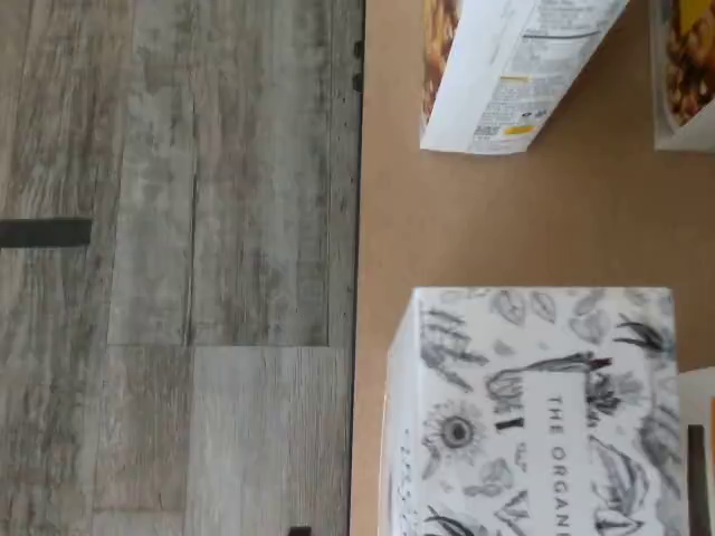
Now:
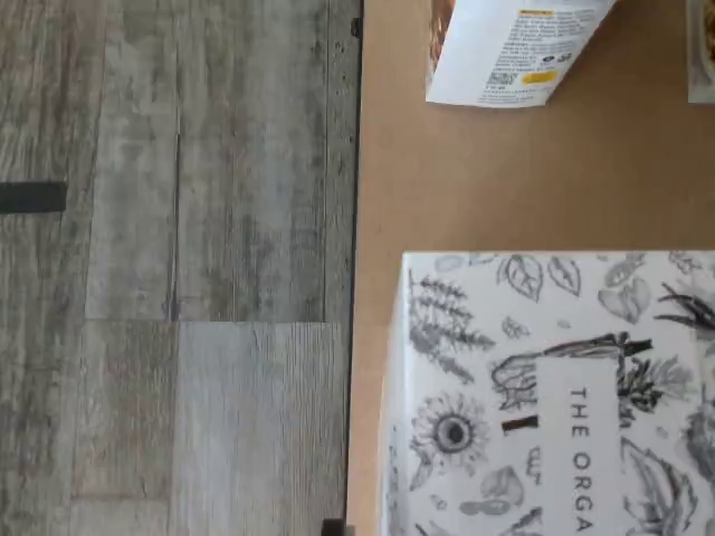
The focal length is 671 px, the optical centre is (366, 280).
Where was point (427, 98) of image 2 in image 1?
[421, 146]
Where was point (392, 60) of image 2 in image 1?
[390, 112]
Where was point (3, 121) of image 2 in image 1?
[33, 162]
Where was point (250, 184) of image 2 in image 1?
[260, 221]
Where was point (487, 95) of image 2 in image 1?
[474, 144]
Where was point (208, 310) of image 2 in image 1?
[221, 336]
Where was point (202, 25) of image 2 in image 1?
[217, 76]
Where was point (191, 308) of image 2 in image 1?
[205, 334]
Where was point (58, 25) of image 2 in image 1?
[85, 75]
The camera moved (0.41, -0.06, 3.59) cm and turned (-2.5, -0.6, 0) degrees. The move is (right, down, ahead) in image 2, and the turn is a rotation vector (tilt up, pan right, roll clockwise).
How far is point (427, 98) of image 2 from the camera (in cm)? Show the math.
In image 1: (421, 146)
Lens distortion: small
Without the rotation = (421, 146) rotated by (2.5, 0.6, 0) degrees = (429, 115)
Shift in y = 115 − 98 = 17 px
Pixels from centre = 115 − 280 = -165 px
Depth = (focal length × move down − pixels from centre × move ahead) ÷ shift = (671 × (-0.06) − (-165) × 3.59) ÷ 17 = (-40.26 − (-592.35)) ÷ 17 = 552.09 ÷ 17 = 32.5 cm
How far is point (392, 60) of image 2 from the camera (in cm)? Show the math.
In image 1: (390, 112)
Lens distortion: small
Without the rotation = (390, 112) rotated by (2.5, 0.6, 0) degrees = (397, 80)
Shift in y = 80 − 60 = 20 px
Pixels from centre = 80 − 280 = -200 px
Depth = (focal length × move down − pixels from centre × move ahead) ÷ shift = (671 × (-0.06) − (-200) × 3.59) ÷ 20 = (-40.26 − (-718)) ÷ 20 = 677.74 ÷ 20 = 33.9 cm
